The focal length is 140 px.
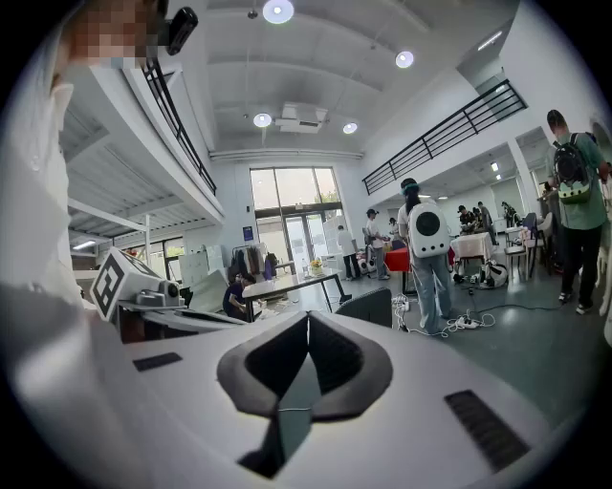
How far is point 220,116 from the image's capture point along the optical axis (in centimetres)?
340.3

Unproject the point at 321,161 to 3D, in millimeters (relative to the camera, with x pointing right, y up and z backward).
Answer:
(603, 3382, -5800)

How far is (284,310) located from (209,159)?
17.381 feet

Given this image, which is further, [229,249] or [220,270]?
[229,249]

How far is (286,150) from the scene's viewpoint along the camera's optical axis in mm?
4867

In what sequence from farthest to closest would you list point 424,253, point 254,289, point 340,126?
point 340,126 → point 254,289 → point 424,253

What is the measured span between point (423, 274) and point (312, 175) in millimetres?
5703

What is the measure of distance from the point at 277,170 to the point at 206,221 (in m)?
3.271

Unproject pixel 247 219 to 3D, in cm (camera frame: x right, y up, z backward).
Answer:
(-200.9, 67.3, -452.9)

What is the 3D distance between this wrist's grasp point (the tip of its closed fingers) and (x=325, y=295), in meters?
2.286

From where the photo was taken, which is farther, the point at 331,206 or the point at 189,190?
the point at 331,206

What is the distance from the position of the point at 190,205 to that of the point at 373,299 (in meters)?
3.436

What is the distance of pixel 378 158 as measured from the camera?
518.1 centimetres

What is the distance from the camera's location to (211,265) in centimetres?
362.8

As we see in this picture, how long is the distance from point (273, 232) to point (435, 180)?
19.350 feet

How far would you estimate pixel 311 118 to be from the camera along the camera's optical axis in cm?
399.5

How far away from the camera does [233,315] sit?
7.817 feet

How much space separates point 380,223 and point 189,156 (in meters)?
6.975

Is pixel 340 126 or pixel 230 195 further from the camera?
pixel 340 126

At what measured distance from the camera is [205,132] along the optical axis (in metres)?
3.125

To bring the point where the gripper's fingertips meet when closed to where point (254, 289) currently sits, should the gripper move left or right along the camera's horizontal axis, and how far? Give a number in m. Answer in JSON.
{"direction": "left", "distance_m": 0.609}

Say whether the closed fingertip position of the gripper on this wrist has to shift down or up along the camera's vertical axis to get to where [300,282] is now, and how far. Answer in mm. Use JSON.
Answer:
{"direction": "down", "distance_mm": 425}

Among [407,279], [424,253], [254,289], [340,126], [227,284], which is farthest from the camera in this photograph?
[340,126]

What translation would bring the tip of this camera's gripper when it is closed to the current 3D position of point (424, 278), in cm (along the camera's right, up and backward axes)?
(112.5, -32.3, -103.4)

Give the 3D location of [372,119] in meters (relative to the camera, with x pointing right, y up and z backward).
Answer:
(2.657, 4.935, -4.612)

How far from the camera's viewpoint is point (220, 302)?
3.327 m

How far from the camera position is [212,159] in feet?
13.323
